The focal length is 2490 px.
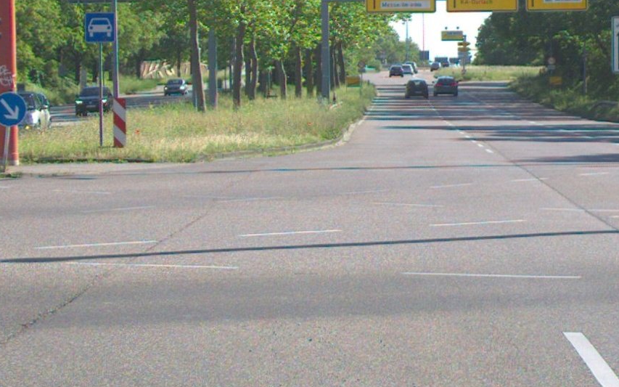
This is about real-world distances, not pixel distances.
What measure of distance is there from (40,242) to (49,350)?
9.87m

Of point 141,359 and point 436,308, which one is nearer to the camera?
point 141,359

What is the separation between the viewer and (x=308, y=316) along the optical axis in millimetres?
16698

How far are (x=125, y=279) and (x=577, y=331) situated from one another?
5.06 m

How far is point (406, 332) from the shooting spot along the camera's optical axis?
15.7m

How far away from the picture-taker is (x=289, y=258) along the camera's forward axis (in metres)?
22.0

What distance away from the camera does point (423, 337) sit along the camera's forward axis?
15397 millimetres

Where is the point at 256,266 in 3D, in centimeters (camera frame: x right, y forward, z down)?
(-45, 2116, 61)

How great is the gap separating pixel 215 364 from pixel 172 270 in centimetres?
657

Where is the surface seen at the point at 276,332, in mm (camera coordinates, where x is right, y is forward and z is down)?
(-203, 15618, 863)

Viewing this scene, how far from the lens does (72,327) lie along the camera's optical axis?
16.1 metres

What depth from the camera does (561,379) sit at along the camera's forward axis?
13251 mm

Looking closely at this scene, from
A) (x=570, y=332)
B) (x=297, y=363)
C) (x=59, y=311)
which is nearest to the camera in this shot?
(x=297, y=363)

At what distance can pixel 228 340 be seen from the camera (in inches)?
596

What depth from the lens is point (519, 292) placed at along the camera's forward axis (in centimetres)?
1861

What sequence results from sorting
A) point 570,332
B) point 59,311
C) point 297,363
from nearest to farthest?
point 297,363
point 570,332
point 59,311

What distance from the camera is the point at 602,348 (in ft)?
48.5

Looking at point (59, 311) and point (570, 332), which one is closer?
point (570, 332)

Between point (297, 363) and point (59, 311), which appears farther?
point (59, 311)

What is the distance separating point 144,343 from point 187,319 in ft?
5.01

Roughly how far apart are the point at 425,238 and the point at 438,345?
10.3 m

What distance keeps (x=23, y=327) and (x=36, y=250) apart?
285 inches

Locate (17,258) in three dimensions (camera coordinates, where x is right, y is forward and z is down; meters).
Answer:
(-2.60, 22.19, 0.57)
